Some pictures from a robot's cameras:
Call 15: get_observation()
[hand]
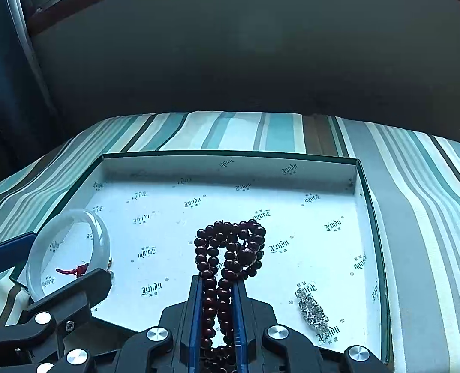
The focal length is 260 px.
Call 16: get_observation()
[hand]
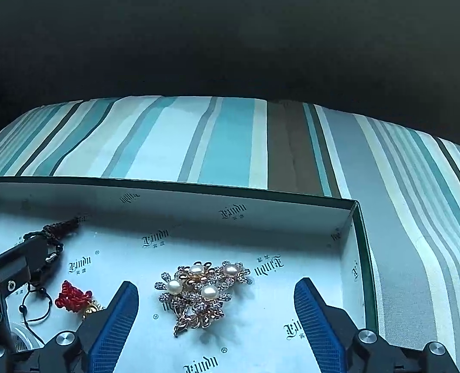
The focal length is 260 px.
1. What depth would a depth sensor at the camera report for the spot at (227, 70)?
524 millimetres
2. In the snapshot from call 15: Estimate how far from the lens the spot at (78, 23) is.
603 millimetres
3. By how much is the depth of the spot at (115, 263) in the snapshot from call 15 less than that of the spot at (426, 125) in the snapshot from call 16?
288 millimetres
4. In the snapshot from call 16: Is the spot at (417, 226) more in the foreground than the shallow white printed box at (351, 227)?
No
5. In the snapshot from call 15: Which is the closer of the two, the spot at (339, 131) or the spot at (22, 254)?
The spot at (22, 254)
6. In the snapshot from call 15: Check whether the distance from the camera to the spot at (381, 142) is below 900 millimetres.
Yes
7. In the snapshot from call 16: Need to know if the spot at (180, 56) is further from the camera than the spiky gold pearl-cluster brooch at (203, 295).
Yes
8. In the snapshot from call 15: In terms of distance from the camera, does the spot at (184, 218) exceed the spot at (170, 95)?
No
